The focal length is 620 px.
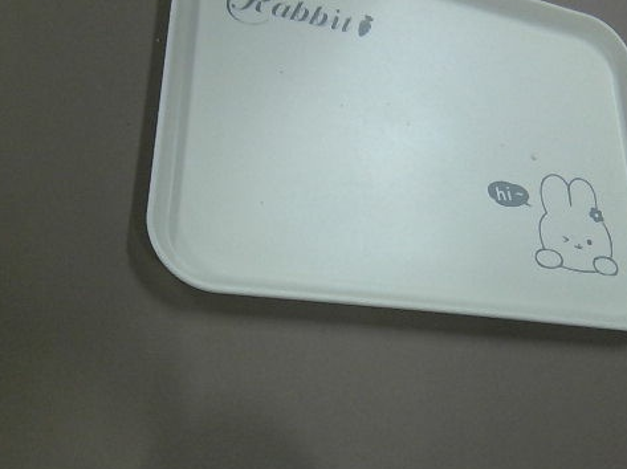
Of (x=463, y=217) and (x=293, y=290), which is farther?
(x=463, y=217)

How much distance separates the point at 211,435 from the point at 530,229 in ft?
0.706

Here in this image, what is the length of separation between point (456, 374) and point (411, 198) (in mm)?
98

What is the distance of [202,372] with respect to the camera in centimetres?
27.6

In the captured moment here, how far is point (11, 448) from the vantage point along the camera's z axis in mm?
244

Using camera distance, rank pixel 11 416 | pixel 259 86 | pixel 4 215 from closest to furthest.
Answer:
pixel 11 416
pixel 4 215
pixel 259 86

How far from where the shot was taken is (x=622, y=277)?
0.369 meters

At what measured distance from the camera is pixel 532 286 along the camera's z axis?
34.6cm

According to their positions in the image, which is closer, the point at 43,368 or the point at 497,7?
the point at 43,368

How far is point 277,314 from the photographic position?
0.296 meters

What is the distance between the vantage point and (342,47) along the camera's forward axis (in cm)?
36.1

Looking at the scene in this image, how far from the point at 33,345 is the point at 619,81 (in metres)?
0.398

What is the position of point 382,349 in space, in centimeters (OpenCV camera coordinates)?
(3.5, 5.8, 30.6)

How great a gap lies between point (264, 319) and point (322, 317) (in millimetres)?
29

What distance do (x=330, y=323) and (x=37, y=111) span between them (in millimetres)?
171

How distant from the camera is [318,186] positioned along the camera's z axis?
32.6cm

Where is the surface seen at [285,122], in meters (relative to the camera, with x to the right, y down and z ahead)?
(-0.015, -0.060, 0.333)

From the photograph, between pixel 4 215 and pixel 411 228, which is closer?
pixel 4 215

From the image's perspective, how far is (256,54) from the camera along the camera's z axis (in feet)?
1.119

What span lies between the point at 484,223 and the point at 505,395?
0.317ft

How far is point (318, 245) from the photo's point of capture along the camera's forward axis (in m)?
0.314

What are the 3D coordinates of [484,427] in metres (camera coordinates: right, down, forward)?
(0.087, 0.098, 0.309)

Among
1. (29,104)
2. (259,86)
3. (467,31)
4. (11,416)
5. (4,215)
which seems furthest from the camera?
(467,31)
